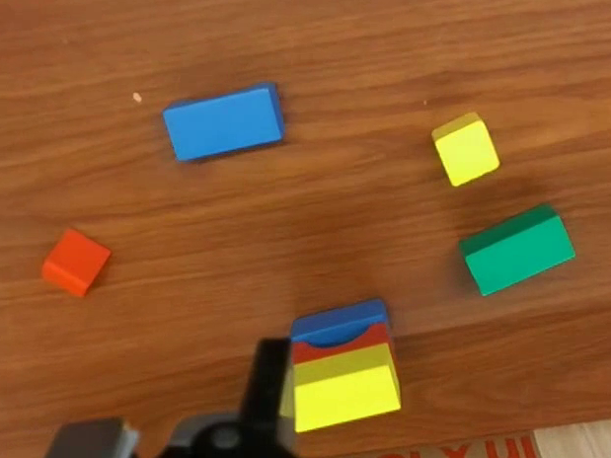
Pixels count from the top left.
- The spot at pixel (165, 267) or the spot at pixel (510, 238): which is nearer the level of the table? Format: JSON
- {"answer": "spot at pixel (165, 267)"}
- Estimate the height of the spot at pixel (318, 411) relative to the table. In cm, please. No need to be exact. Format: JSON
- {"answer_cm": 9}
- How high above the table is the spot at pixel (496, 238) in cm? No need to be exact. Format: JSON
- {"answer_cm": 2}
